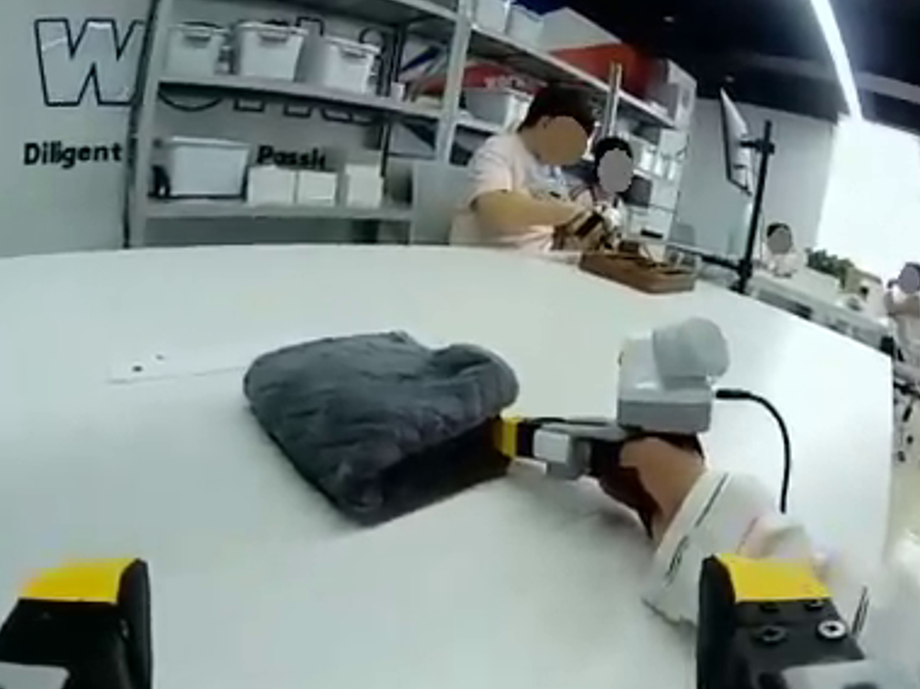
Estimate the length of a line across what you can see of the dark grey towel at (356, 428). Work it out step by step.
Real size ≈ 17.0 cm
Edges: (275, 439), (501, 411)
Size in the image = √((501 - 275)² + (439 - 411)²) = 228 px
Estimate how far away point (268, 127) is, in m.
2.602
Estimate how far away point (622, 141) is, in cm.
210.0
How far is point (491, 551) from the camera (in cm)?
30.6
